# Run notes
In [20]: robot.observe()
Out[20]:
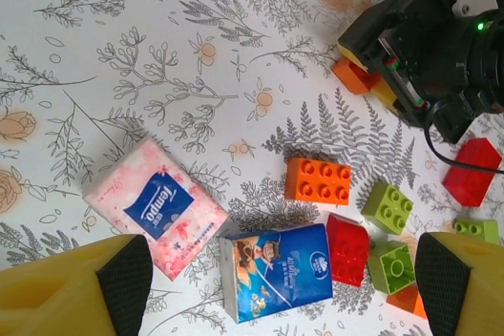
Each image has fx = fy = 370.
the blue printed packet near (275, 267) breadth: 5.2 cm
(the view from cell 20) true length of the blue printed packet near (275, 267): 7.8 cm
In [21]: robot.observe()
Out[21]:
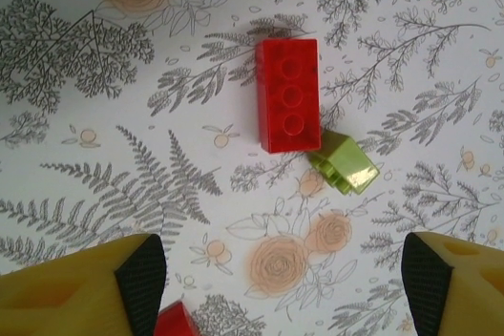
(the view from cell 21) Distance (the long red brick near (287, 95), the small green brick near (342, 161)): 4.9 cm
